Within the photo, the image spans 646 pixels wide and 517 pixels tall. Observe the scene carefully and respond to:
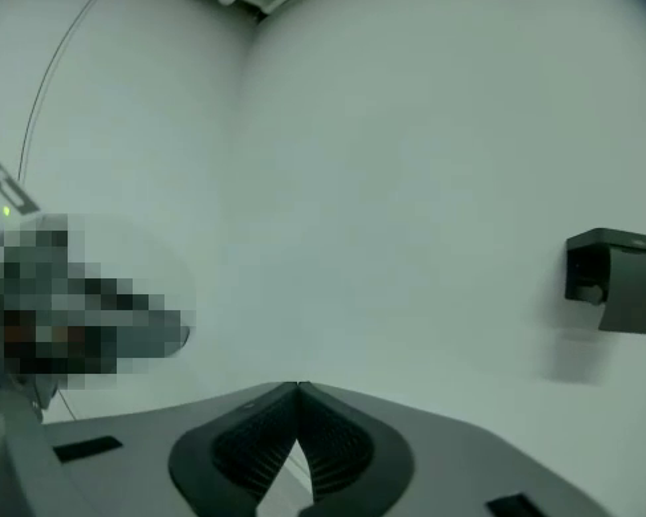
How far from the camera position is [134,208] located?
1.789 feet

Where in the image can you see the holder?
(620, 280)

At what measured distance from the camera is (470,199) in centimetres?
33.9

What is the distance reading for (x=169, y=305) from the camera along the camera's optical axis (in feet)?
2.062

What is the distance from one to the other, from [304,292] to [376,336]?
0.225 metres

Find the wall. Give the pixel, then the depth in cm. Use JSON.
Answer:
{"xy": [409, 147], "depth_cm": 41.2}

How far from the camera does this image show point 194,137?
2.415 feet

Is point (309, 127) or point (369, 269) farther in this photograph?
point (309, 127)

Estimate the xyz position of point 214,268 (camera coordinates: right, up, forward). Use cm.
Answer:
(-47.7, -3.6, 80.5)

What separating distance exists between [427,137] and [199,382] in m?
1.144

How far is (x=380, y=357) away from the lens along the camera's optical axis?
40.7cm

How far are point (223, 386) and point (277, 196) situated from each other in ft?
2.873

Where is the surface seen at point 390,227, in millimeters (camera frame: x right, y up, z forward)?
(145, 68, 425)

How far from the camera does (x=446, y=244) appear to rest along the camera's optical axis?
36.0 cm

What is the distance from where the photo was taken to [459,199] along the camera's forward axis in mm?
351

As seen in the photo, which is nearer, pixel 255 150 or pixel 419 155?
pixel 419 155

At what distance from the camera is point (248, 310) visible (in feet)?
2.245

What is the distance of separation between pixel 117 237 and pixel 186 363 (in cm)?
56.4

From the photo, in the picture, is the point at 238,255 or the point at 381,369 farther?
the point at 238,255
